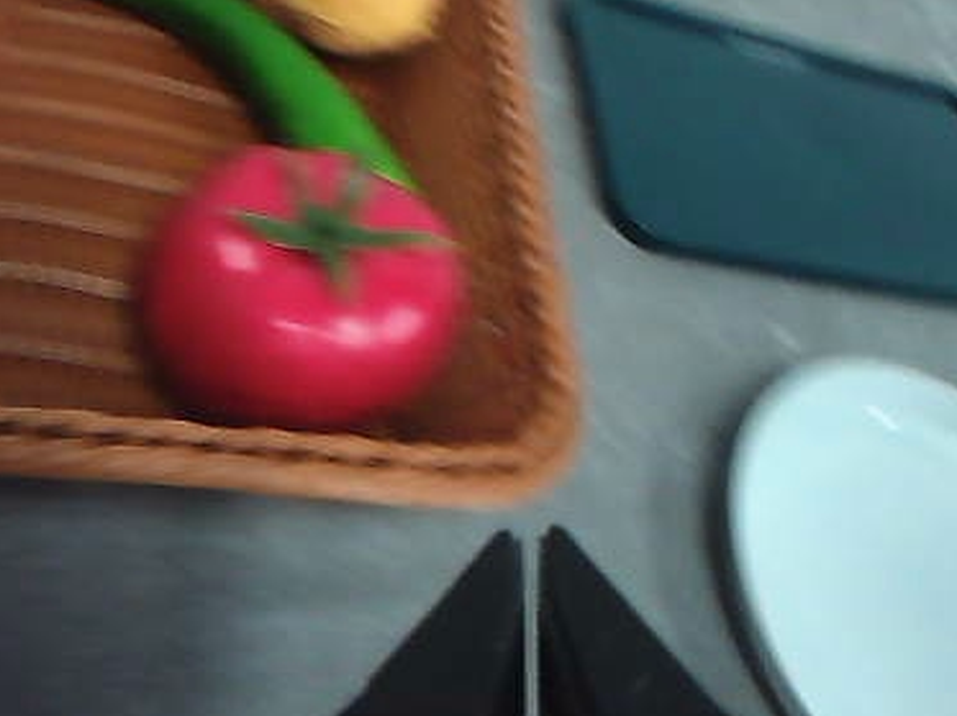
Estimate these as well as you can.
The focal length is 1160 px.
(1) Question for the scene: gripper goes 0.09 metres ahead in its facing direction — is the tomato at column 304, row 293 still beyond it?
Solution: Yep
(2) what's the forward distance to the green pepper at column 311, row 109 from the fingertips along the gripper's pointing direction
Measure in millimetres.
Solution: About 255 millimetres along the axis.
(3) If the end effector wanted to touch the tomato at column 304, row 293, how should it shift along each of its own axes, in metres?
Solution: It's 0.056 metres to the left, 0.029 metres down and 0.155 metres forward in the gripper's frame.
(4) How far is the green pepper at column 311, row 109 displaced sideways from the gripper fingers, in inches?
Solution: Just about 2.8 inches to the left.
